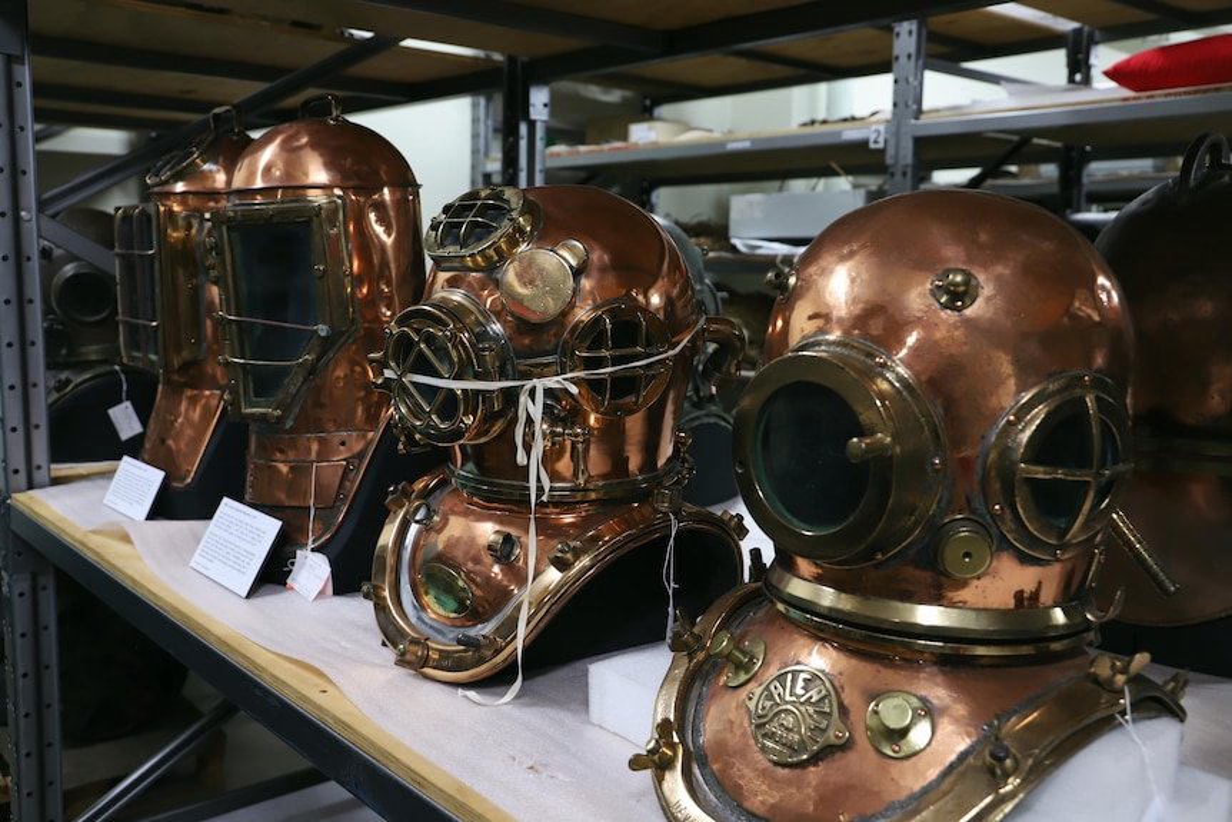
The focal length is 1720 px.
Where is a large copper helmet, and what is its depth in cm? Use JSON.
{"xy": [548, 439], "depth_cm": 159.6}
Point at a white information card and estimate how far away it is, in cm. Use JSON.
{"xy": [236, 546], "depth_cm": 189.9}
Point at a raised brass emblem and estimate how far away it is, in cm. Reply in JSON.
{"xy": [795, 715], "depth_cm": 131.7}
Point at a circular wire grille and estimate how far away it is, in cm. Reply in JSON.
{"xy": [616, 352], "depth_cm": 157.8}
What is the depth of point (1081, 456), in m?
1.29
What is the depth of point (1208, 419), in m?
1.46
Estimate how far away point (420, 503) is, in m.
1.69
